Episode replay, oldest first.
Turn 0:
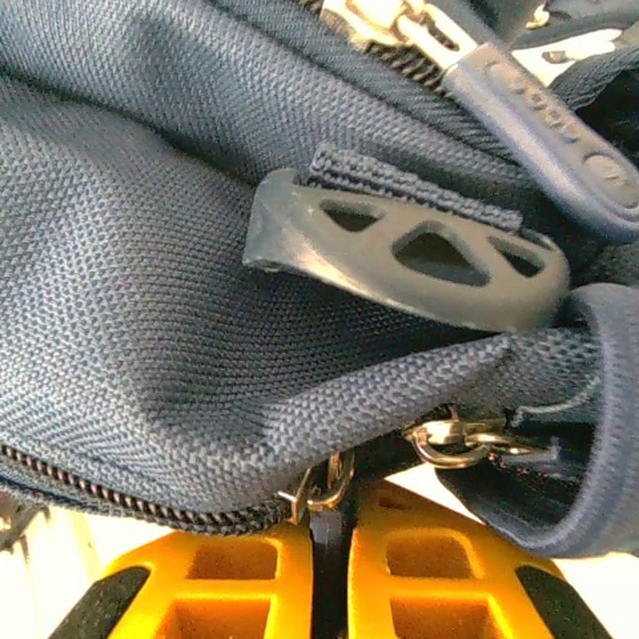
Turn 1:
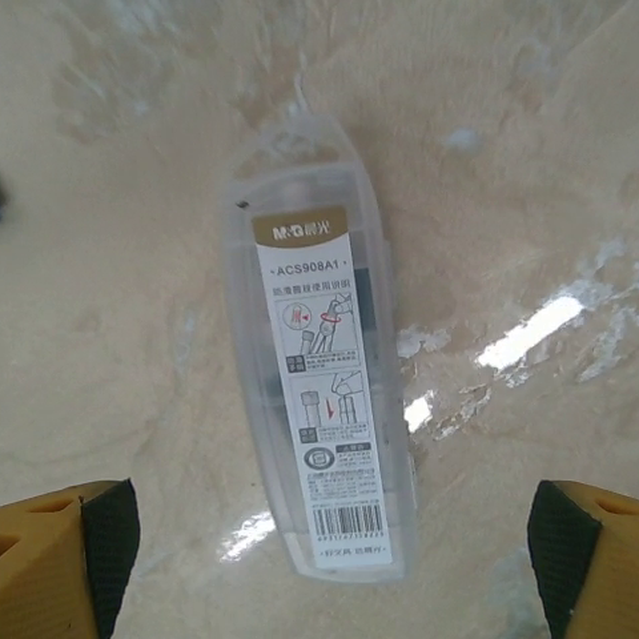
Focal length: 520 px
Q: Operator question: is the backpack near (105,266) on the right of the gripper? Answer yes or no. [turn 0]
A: no
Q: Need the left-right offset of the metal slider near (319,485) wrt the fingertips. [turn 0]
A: That's 0.3 cm left.
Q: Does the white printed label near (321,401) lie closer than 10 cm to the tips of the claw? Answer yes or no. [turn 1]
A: yes
